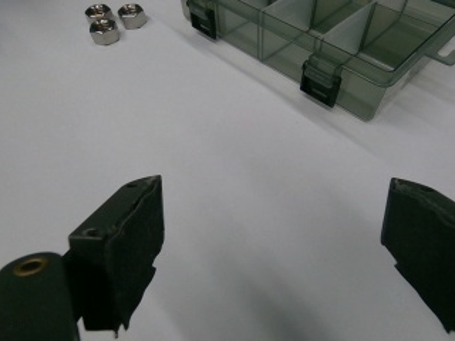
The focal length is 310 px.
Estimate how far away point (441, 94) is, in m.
0.208
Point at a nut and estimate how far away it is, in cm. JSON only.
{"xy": [104, 27], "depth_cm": 26.8}
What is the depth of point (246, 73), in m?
0.232
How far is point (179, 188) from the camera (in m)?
0.180
